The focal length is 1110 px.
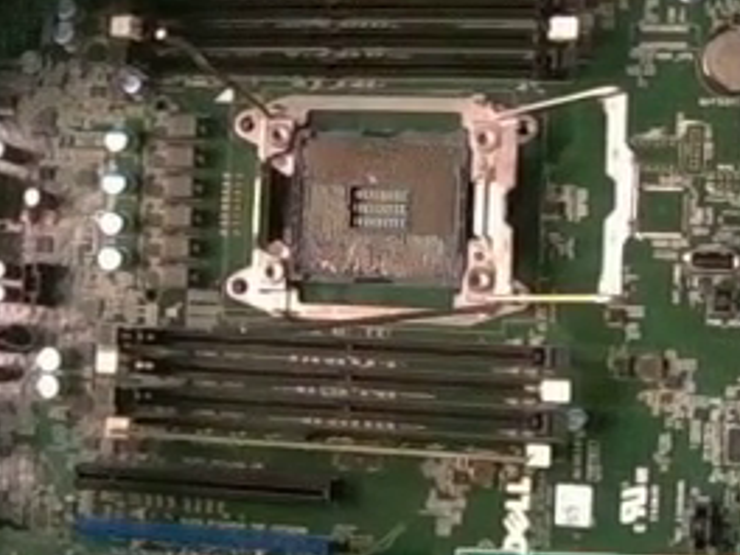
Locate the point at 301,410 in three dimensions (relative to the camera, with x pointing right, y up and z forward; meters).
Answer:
(-0.023, -0.044, 0.371)

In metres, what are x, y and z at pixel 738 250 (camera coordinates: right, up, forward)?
(0.117, 0.008, 0.350)

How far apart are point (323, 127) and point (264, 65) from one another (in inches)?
1.17

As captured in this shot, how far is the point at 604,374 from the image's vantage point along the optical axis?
356 millimetres

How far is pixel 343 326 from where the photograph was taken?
0.371 meters

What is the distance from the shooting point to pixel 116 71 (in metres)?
0.390

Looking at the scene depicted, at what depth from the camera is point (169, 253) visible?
38.3 centimetres

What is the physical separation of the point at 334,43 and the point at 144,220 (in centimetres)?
8.9

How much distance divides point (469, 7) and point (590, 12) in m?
0.039

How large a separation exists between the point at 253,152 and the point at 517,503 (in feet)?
0.480

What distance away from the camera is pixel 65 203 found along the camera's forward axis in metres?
0.392

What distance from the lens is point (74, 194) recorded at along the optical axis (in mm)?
392

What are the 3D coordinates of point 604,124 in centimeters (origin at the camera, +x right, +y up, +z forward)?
(7.6, 4.9, 36.0)

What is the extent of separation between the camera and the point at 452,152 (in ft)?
1.200

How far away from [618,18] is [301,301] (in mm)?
140

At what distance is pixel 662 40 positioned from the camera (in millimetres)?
359

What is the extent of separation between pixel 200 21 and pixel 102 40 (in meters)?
0.037

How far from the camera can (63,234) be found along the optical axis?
392 millimetres
